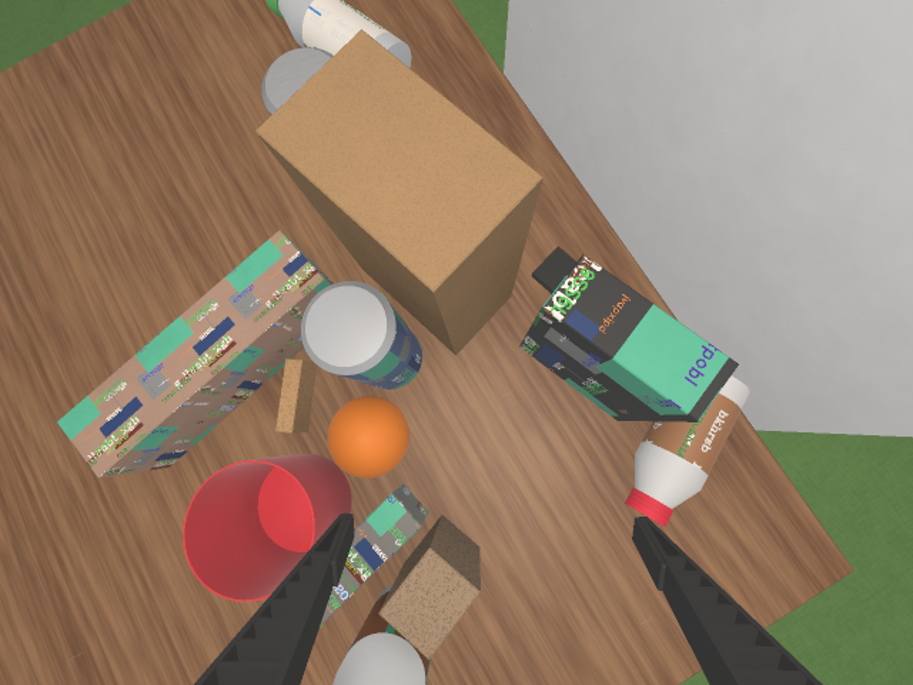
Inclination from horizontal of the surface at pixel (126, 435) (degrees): 0°
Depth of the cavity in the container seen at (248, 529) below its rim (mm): 89 mm
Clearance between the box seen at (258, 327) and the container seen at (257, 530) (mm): 56 mm
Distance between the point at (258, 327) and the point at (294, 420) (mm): 76 mm
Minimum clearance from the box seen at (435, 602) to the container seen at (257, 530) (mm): 51 mm
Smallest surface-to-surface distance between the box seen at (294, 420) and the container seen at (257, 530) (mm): 16 mm
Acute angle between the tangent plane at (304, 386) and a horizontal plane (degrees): 88°
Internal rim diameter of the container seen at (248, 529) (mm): 79 mm
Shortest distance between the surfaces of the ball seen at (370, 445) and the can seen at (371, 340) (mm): 7 mm
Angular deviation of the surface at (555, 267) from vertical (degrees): 90°
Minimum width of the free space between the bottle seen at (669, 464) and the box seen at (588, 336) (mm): 13 mm
